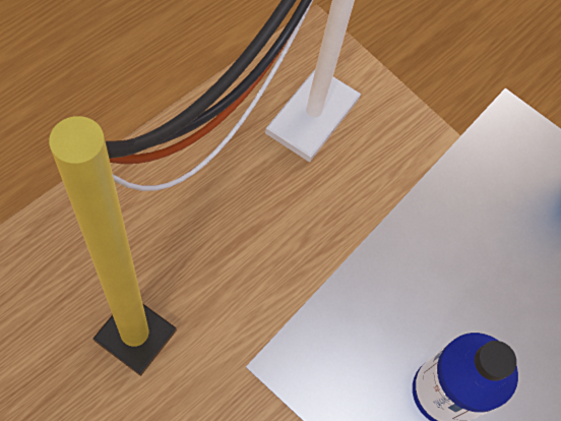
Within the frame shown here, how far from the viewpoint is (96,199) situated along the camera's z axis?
0.407 meters

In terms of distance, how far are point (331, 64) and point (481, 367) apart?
320 millimetres

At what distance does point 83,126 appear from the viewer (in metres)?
0.375

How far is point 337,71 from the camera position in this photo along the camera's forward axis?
2.858 ft

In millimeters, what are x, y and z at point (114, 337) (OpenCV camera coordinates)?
(-158, 120, 702)

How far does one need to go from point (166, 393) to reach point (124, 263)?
0.234 m

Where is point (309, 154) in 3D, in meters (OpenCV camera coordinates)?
(0.031, -0.061, 0.806)

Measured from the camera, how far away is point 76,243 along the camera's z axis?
753 millimetres

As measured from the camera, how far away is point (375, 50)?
1.804 meters

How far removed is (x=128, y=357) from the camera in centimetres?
69.6

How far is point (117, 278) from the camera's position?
1.721 feet

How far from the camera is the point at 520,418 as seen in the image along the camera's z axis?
2.375 feet

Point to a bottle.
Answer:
[465, 379]

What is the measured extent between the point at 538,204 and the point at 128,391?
1.556ft

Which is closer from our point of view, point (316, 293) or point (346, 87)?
point (316, 293)

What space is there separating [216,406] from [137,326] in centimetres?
11.7
